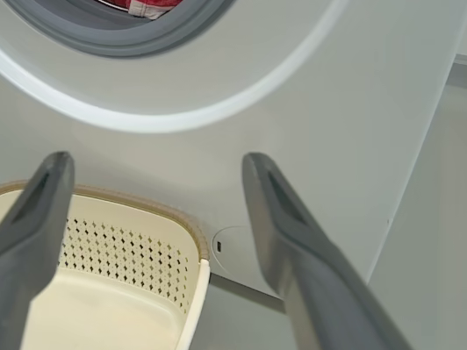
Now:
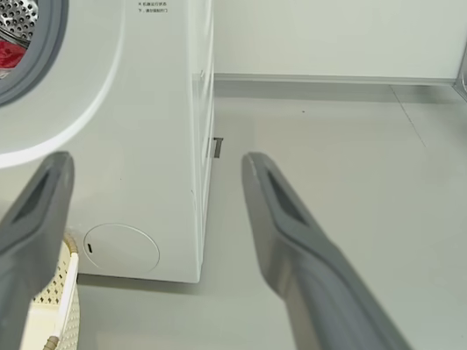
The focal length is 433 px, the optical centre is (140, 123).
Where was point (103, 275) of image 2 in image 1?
[228, 278]
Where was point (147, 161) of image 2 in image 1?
[334, 166]
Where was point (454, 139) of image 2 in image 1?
out of view
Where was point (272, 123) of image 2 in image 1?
out of view
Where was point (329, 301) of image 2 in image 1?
on the gripper
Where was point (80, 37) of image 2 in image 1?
out of view
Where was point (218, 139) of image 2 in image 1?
hidden
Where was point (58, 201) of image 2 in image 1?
on the gripper
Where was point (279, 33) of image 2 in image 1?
out of view
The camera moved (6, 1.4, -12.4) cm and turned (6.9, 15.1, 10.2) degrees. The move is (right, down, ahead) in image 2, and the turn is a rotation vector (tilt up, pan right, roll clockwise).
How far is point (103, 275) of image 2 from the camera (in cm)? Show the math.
Same point in image 1: (228, 278)
Lens distortion: small
Corrected for the turn = (228, 278) rotated by (-6.9, -15.1, -10.2) degrees = (146, 326)
Parallax in y = 326 - 275 = 51 px
Pixels from centre = 326 - 123 = 203 px
Depth = (focal length * move down - pixels from centre * move ahead) / parallax = (433 * 1.4 - 203 * (-12.4)) / 51 = (606.2 - (-2517.2)) / 51 = 3123.4 / 51 = 61.2 cm
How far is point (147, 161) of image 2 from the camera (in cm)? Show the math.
Same point in image 1: (334, 166)
Lens distortion: small
Corrected for the turn = (334, 166) rotated by (-6.9, -15.1, -10.2) degrees = (220, 191)
Parallax in x = 220 - 147 = 73 px
Pixels from centre = 220 - 140 = 80 px
Depth = (focal length * move right - pixels from centre * move ahead) / parallax = (433 * 6 - 80 * (-12.4)) / 73 = (2598 - (-992)) / 73 = 3590 / 73 = 49.2 cm
